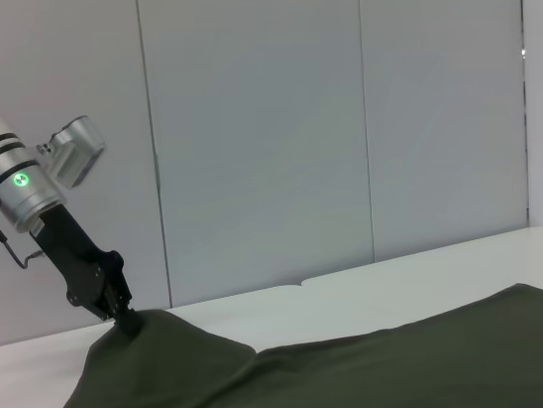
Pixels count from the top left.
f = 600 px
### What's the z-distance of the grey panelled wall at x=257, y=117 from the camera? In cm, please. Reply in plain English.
The depth of the grey panelled wall at x=257, y=117 is 95.8 cm.

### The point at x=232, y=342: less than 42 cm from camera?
No.

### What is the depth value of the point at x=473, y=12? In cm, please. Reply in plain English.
From where the picture was taken, the point at x=473, y=12 is about 116.8 cm away.

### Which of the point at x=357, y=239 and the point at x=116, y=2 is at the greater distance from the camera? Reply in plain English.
Seen from the camera, of the point at x=357, y=239 and the point at x=116, y=2 the further one is the point at x=357, y=239.

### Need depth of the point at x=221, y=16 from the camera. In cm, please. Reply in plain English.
The estimated depth of the point at x=221, y=16 from the camera is 91.7 cm.

